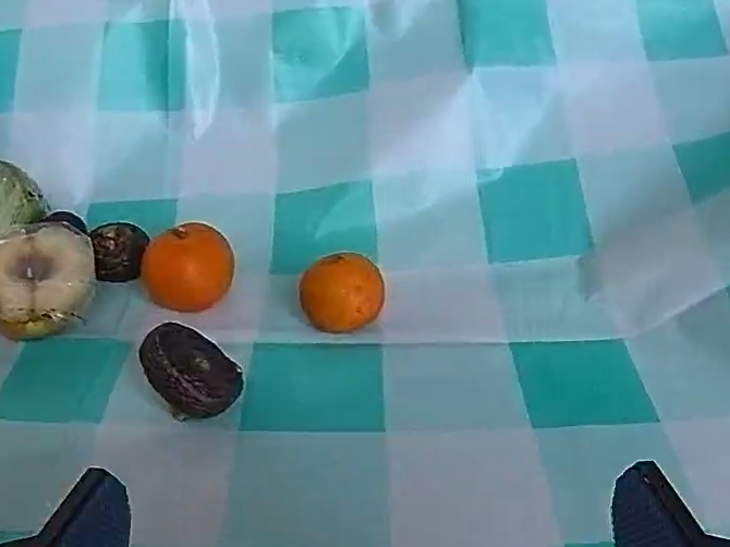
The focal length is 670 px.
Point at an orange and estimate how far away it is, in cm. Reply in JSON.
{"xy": [187, 265], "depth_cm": 30.0}
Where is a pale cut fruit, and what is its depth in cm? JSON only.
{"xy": [36, 275], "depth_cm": 28.7}
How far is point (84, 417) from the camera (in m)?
0.251
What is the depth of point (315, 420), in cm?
25.6
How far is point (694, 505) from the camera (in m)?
0.217
